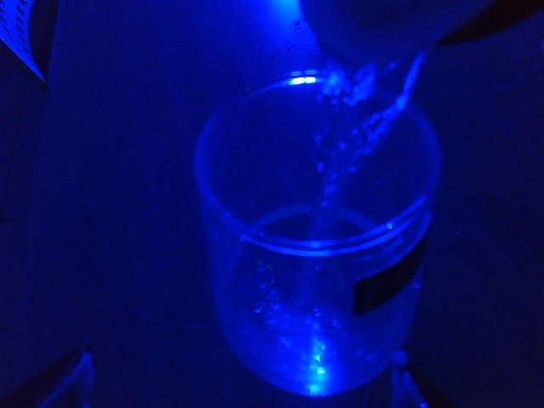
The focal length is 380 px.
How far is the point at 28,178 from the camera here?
42.9 centimetres

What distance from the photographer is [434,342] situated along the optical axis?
0.910 ft

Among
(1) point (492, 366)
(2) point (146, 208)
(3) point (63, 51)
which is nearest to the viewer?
(1) point (492, 366)

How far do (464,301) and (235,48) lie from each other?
43.1 cm

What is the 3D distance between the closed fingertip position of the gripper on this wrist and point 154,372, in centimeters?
22.7

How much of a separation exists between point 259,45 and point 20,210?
1.170 ft

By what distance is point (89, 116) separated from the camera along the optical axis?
485mm

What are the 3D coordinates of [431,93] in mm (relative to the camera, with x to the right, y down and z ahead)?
(171, -125, 435)

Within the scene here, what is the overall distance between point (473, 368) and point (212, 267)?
0.211 m

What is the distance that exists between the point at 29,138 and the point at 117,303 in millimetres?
278

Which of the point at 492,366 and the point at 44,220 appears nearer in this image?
the point at 492,366

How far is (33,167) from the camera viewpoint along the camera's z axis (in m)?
0.439

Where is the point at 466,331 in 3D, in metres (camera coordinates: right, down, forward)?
(0.135, 0.091, 0.279)

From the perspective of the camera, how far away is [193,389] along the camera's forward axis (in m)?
0.277

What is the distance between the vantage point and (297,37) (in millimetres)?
536

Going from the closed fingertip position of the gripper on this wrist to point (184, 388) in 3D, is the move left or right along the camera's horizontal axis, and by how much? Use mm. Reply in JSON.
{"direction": "left", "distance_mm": 59}

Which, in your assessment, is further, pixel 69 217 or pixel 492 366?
pixel 69 217

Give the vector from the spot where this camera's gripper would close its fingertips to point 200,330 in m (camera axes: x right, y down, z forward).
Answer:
(-0.053, 0.060, 0.208)

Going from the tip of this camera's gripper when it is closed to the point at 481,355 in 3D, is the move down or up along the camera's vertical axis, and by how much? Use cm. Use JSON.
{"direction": "down", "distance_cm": 6.6}

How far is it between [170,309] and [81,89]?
0.363 metres

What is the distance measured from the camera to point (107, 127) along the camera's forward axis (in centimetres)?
46.8

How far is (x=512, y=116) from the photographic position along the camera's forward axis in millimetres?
401

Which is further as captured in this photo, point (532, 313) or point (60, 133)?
point (60, 133)

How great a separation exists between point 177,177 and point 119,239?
0.085m

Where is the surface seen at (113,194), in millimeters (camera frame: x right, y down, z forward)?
(-171, -11, 400)

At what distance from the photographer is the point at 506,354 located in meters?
0.267

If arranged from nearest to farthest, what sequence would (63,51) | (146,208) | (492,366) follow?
1. (492,366)
2. (146,208)
3. (63,51)
